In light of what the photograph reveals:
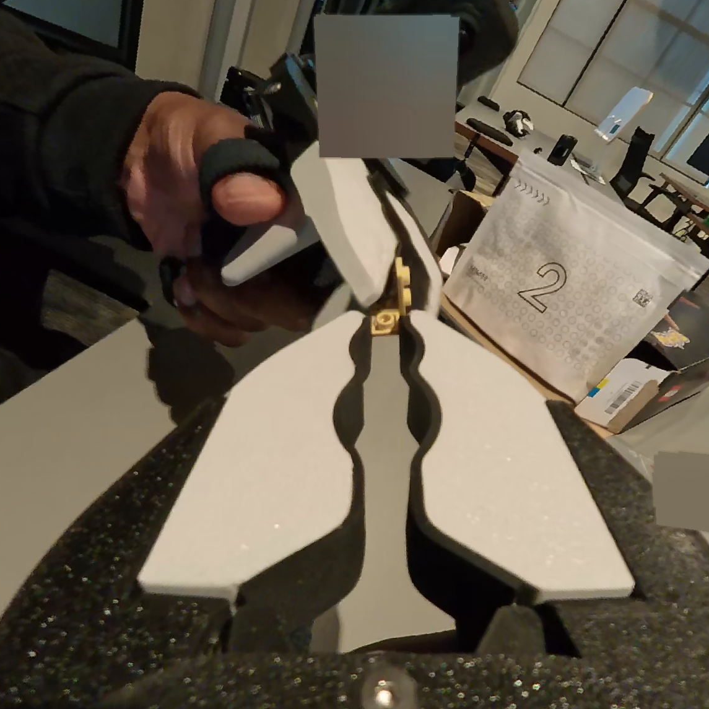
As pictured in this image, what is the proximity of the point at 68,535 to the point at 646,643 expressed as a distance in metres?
0.076

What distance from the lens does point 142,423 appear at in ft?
0.781

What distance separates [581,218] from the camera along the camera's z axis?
1.263 ft

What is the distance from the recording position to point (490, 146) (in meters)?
1.733

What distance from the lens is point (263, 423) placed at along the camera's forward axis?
0.090 m

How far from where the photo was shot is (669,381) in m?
0.361

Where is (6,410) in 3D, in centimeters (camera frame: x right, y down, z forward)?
(-14.4, 2.3, 21.9)

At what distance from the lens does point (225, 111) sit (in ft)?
0.712

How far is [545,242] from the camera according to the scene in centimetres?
40.2

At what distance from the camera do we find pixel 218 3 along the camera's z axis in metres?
2.842

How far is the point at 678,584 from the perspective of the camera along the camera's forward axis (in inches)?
2.43

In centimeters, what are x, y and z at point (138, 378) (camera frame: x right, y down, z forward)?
(-10.6, 1.2, 25.7)

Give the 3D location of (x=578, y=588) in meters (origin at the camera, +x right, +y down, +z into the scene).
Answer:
(0.029, 0.030, 0.062)
